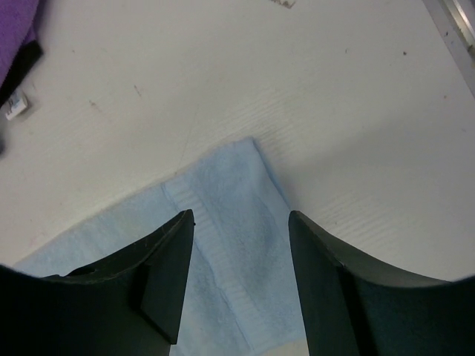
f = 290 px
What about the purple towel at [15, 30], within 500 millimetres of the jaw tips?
Yes
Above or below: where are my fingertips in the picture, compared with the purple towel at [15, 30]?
Below
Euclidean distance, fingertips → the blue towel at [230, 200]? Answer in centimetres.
9 centimetres
